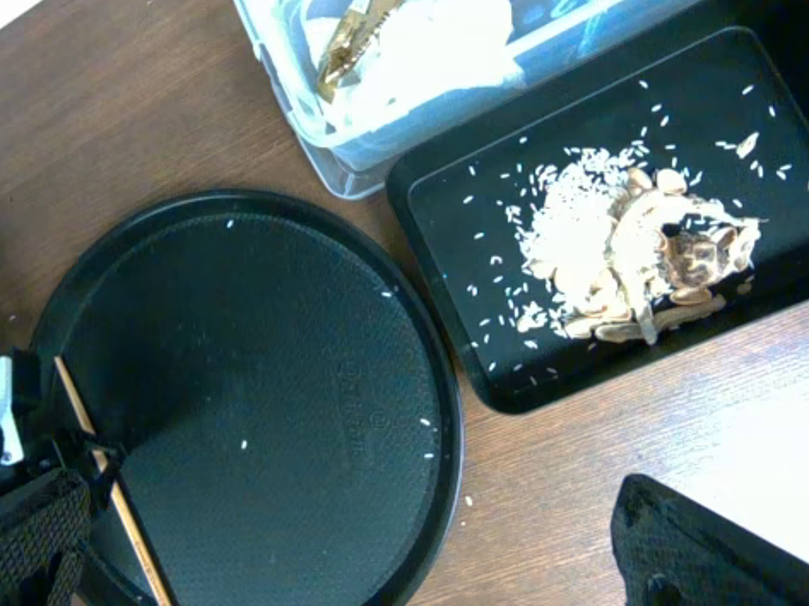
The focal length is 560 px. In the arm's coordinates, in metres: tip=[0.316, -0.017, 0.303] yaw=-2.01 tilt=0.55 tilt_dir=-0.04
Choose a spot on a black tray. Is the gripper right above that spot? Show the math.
Black tray: at (749, 40)
Going straight down, the gripper lands at: (451, 380)
Error right in the image ≈ 0.196 m
Error up in the image ≈ 0.225 m
Image right, in the arm's axes = (cos(yaw), sin(yaw)) = (cos(-2.01), sin(-2.01)) = (-0.425, -0.905)
Image up, in the arm's axes = (-sin(yaw), cos(yaw)) = (0.905, -0.425)
Move = error right × image right + error up × image up = 0.196 × (-0.425, -0.905) + 0.225 × (0.905, -0.425) = (0.120, -0.273) m
Target = tip + move = (0.316, -0.017) + (0.120, -0.273) = (0.436, -0.290) m
Distance to move = √(0.120² + (-0.273)²) = 0.298 m
Lined up (within 0.02 m)? 0.298 ≥ 0.02, so no
